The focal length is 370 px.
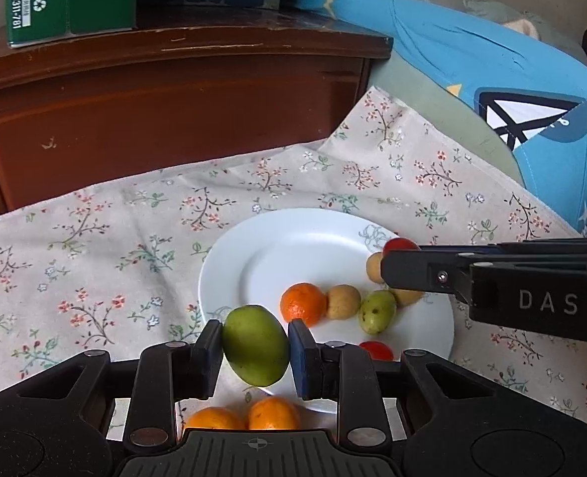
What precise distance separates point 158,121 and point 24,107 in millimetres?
137

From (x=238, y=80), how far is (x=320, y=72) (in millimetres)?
107

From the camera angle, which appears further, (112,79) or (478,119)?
(478,119)

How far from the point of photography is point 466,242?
0.38 m

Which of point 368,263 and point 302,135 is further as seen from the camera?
point 302,135

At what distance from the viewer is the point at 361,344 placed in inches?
9.64

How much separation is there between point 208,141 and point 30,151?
0.19 metres

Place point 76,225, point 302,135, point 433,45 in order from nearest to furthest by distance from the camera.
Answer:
point 76,225, point 433,45, point 302,135

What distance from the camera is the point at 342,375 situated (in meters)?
0.09

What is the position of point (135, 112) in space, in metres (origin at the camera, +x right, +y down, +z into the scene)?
(-0.150, -0.122, 0.320)

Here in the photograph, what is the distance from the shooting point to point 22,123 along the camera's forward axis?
0.26m

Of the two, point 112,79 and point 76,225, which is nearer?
point 112,79

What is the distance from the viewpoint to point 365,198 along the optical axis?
1.335ft

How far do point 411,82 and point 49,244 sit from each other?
1.424 ft

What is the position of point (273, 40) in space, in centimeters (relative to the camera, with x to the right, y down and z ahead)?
(-1.6, -19.8, 33.4)

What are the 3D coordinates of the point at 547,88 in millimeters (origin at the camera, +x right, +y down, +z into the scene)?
(245, -139, 271)

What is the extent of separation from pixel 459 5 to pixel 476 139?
869mm

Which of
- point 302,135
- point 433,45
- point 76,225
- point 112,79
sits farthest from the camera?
point 302,135

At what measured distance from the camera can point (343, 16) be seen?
470mm

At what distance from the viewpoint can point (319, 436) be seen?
0.06m

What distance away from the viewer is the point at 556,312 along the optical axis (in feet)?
0.27

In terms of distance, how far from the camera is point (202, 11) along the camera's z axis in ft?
1.33

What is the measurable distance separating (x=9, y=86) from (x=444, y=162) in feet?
1.44
